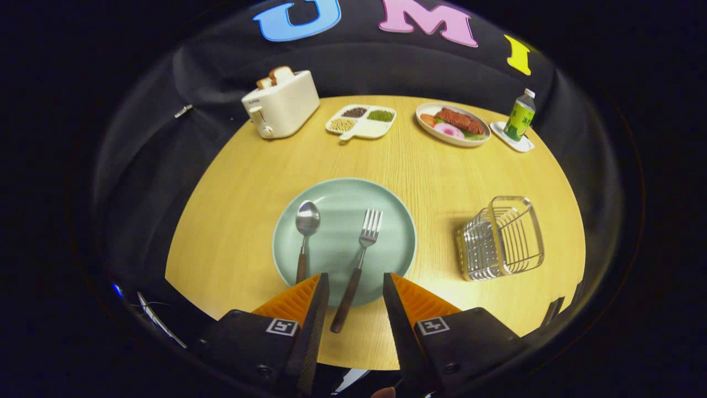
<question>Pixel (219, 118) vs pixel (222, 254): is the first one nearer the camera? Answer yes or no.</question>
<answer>no</answer>
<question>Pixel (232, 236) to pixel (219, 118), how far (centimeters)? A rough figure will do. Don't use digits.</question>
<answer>eighty-two centimetres</answer>
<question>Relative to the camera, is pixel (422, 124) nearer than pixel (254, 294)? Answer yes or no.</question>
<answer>no</answer>
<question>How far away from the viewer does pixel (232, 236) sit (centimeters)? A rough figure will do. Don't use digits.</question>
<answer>twenty-nine centimetres</answer>
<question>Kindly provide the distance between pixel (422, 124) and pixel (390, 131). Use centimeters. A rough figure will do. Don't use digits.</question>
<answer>eight centimetres</answer>
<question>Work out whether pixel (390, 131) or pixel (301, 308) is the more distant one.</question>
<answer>pixel (390, 131)</answer>
